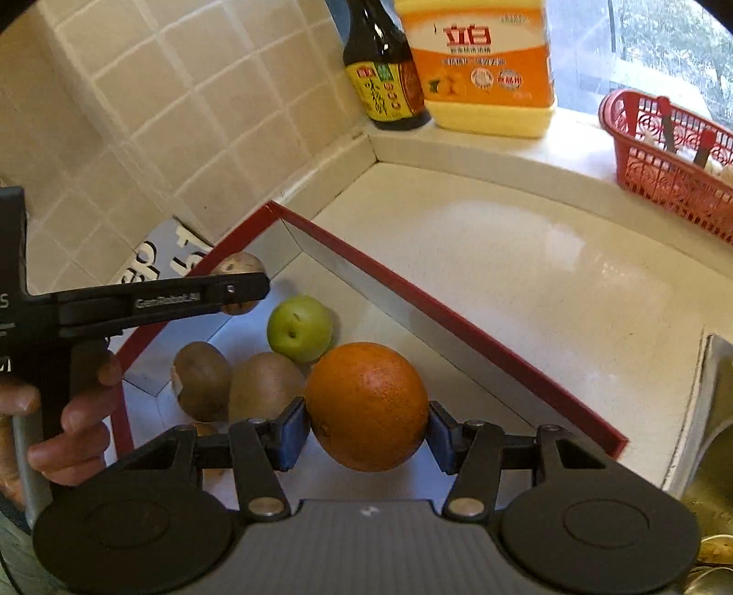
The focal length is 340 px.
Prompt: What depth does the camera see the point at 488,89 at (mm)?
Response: 260 millimetres

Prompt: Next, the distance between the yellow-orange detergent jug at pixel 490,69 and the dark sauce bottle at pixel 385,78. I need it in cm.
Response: 12.1 centimetres

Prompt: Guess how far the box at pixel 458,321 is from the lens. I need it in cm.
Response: 15.5 centimetres

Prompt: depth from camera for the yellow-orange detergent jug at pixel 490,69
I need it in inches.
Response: 9.4 inches

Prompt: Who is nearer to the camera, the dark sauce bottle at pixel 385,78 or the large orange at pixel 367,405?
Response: the large orange

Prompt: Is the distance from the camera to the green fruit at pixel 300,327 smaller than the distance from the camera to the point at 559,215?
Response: yes

